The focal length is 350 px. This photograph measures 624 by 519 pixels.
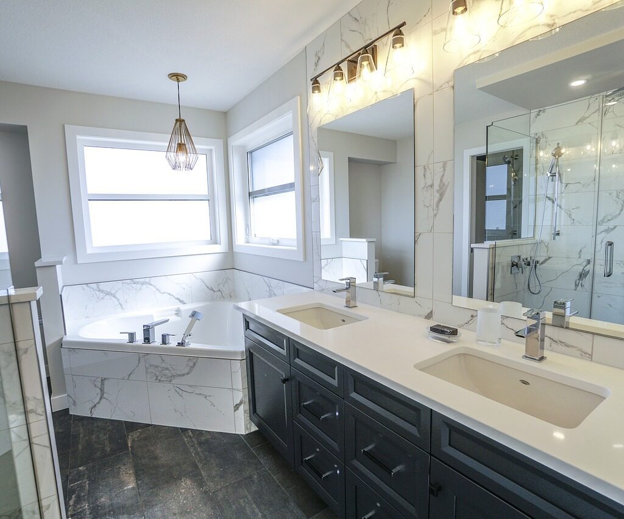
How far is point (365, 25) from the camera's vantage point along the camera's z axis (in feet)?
6.15

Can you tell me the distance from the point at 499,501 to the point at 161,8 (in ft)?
8.43

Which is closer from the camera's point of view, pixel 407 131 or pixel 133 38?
pixel 407 131

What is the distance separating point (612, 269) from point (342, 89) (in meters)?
1.63

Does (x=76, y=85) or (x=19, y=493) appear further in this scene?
(x=76, y=85)

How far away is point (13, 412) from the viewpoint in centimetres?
142

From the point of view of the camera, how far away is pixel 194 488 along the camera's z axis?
1.83 meters

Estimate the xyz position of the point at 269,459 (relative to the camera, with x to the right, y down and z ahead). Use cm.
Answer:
(-25, 118, 204)

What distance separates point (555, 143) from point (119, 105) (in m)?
3.39

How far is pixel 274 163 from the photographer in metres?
3.26

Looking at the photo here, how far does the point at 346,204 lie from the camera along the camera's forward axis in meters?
2.15

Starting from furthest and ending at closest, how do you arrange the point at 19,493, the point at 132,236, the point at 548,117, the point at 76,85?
the point at 132,236
the point at 76,85
the point at 19,493
the point at 548,117

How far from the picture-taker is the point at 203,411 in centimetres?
233

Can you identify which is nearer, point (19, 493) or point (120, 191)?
point (19, 493)

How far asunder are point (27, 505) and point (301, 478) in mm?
1233

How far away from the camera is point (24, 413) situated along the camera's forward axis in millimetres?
1433

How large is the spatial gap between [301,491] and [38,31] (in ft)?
9.90

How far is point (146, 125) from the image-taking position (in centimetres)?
328

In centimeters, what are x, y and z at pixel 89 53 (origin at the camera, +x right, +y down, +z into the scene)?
(-151, -140, 234)

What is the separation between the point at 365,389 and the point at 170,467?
4.82ft

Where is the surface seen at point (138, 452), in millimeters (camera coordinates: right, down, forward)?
(-1075, 1198, 2143)

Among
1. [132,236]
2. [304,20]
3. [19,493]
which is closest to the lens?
[19,493]

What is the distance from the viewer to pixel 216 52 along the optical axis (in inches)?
93.8
